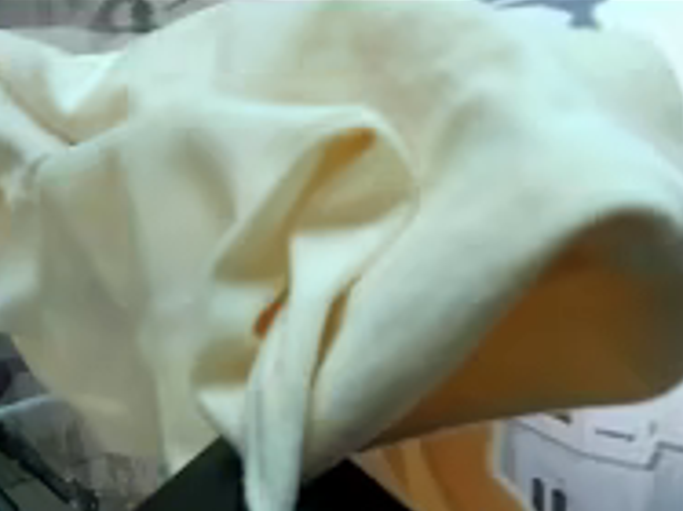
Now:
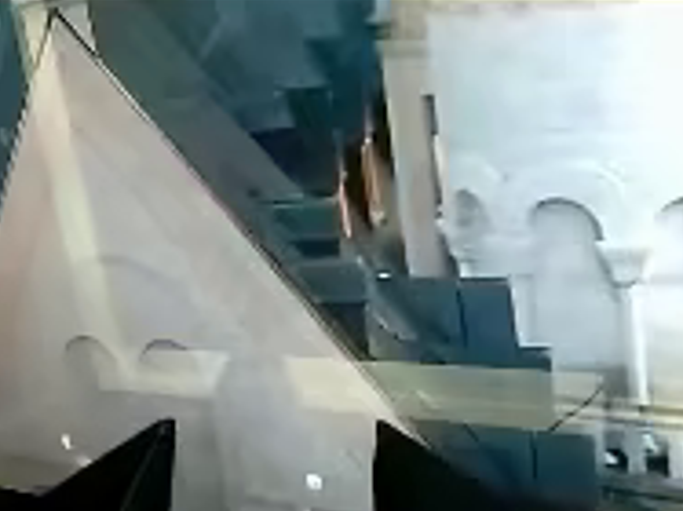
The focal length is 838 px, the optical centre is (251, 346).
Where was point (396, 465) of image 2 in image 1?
on the gripper
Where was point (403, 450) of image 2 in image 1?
on the gripper
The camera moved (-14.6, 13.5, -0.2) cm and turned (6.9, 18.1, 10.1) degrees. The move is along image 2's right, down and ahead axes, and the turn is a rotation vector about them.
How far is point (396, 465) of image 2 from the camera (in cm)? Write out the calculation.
Same point in image 1: it moves with the camera, so can't triangulate
Depth by eye ≈ 14.4 cm
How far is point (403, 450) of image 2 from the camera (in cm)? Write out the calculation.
Same point in image 1: it moves with the camera, so can't triangulate
Depth by eye ≈ 14.8 cm
